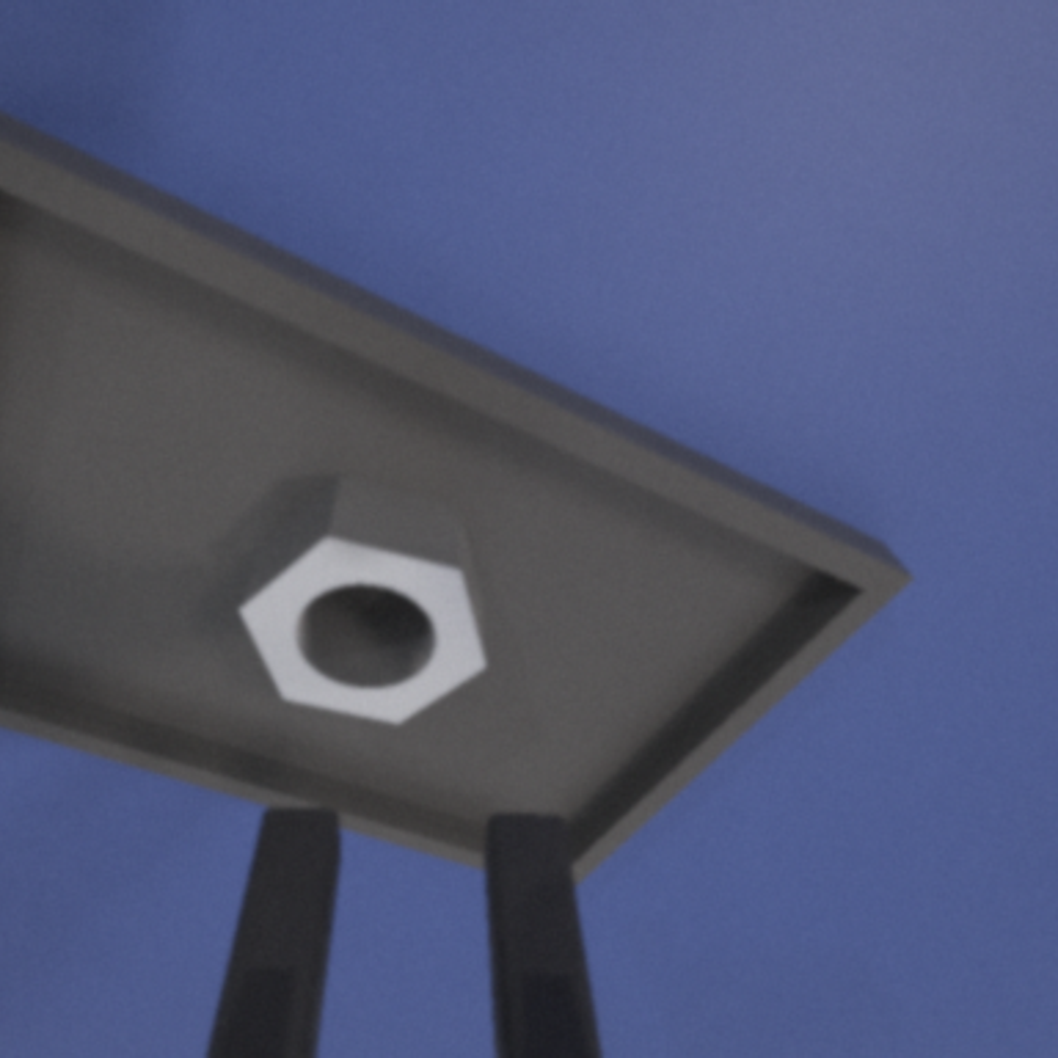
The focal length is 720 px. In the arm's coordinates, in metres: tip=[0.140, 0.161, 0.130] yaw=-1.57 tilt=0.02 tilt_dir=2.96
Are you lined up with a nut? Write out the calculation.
Nut: pixel (354, 643)
Where the gripper would land: (423, 575)
Offset right in the picture ≈ -0.013 m
Offset up in the picture ≈ -0.010 m
Picture right, in the arm's axes = (cos(yaw), sin(yaw)) = (cos(-1.57), sin(-1.57)) = (0.001, -1.000)
Picture up, in the arm's axes = (-sin(yaw), cos(yaw)) = (1.000, 0.001)
Move = offset right · picture right + offset up · picture up = -0.013 · (0.001, -1.000) + (-0.010) · (1.000, 0.001) = (-0.010, 0.013) m
Target = tip + move = (0.140, 0.161) + (-0.010, 0.013) = (0.130, 0.174) m
Length of the move = √((-0.010)² + 0.013²) = 0.016 m
Lined up (within 0.02 m)? 0.016 < 0.02, so yes
